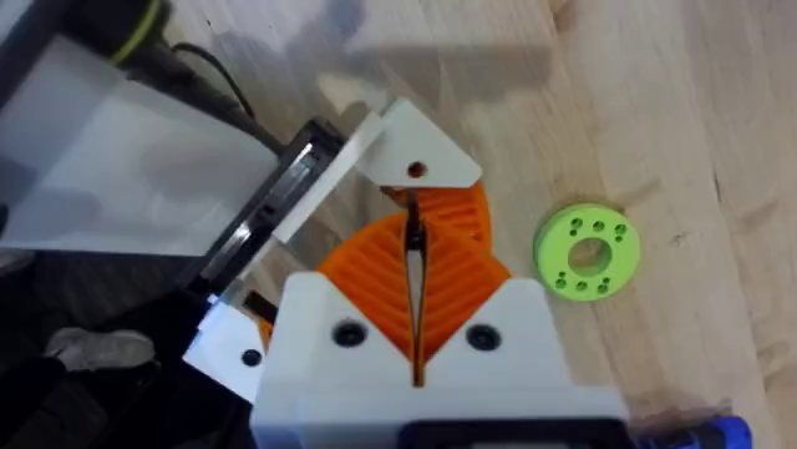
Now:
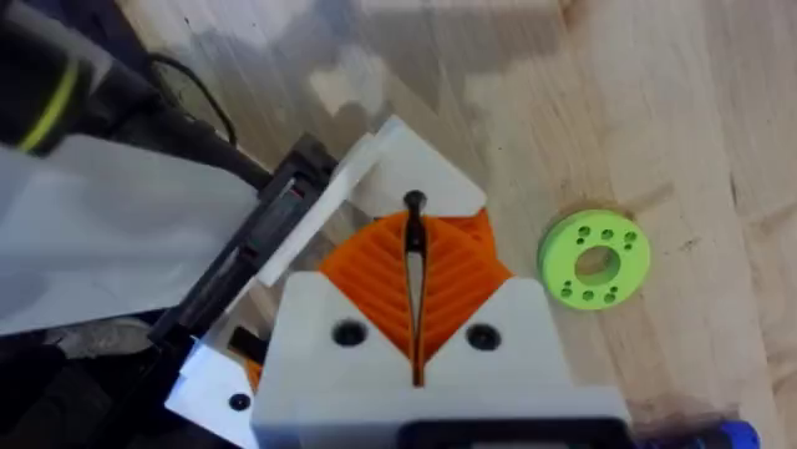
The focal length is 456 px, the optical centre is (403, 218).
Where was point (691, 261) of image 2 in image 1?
[680, 255]
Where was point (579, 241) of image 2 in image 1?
[572, 232]
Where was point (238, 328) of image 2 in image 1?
[252, 292]
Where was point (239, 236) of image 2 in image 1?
[259, 195]
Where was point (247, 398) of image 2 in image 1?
[258, 355]
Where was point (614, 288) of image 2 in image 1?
[606, 279]
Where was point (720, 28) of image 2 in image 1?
[699, 34]
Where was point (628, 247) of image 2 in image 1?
[618, 239]
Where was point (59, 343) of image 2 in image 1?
[59, 356]
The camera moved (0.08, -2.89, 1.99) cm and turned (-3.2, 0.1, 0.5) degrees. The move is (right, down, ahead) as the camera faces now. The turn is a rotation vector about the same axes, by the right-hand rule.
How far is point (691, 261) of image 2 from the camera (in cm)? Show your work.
In image 1: (680, 255)
Lens distortion: small
Without the rotation = (680, 255) rotated by (3.2, -0.1, -0.5) degrees = (678, 227)
Shift in y = 227 - 261 = -34 px
Pixels from centre = 227 - 218 = 9 px
Depth = (focal length × move down - pixels from centre × move ahead) / shift = (456 × (-2.89) - 9 × 1.99) / (-34) = (-1317.84 - 17.91) / (-34) = -1335.75 / (-34) = 39.3 cm
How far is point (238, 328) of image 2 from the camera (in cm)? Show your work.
In image 1: (252, 292)
Lens distortion: small
Without the rotation = (252, 292) rotated by (3.2, -0.1, -0.5) degrees = (253, 267)
Shift in y = 267 - 328 = -61 px
Pixels from centre = 267 - 218 = 49 px
Depth = (focal length × move down - pixels from centre × move ahead) / shift = (456 × (-2.89) - 49 × 1.99) / (-61) = (-1317.84 - 97.51) / (-61) = -1415.35 / (-61) = 23.2 cm
